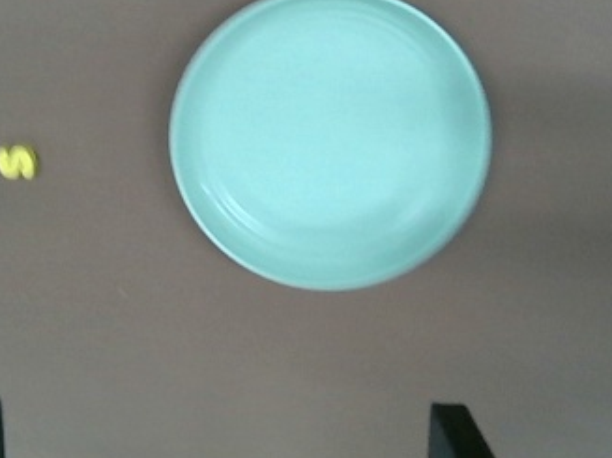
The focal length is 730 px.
how far ahead along the gripper direction is the green plate at (330, 135)
No need to be exact. Reply in plain English. -> Close to 31 cm.
is the green plate at (330, 135) on the gripper's right side
True or false? -> true
wrist camera vertical offset from the tool axis to the green plate at (330, 135)
No need to be exact. Reply in plain English. -> Around 4 cm up, I think.
